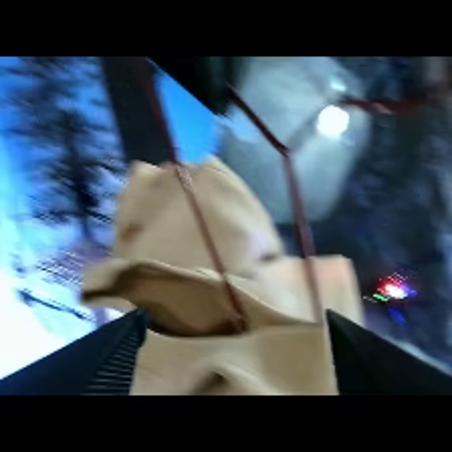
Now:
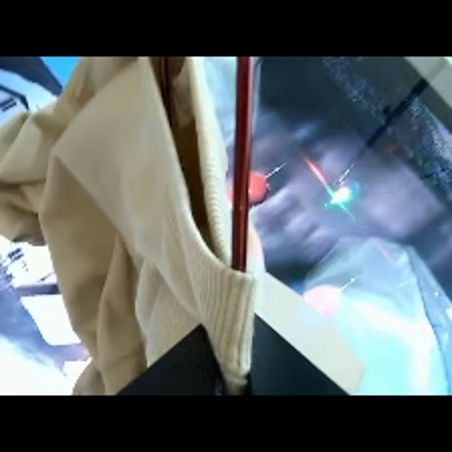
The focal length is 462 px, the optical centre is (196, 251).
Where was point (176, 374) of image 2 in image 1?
on the gripper
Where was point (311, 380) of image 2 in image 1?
on the gripper
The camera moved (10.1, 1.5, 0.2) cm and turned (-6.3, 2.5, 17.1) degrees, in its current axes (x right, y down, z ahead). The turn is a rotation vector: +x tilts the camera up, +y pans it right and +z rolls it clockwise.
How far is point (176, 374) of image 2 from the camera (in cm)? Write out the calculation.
In image 1: it moves with the camera, so can't triangulate
Estimated depth ~ 11.1 cm
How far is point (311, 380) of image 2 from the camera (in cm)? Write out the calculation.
In image 1: it moves with the camera, so can't triangulate
Estimated depth ~ 11.0 cm
